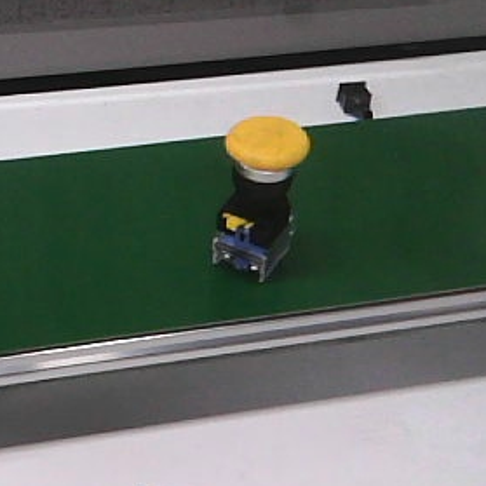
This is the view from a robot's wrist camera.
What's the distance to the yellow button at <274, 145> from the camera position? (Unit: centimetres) 37.9 cm
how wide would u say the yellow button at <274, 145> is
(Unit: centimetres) 3.7 cm
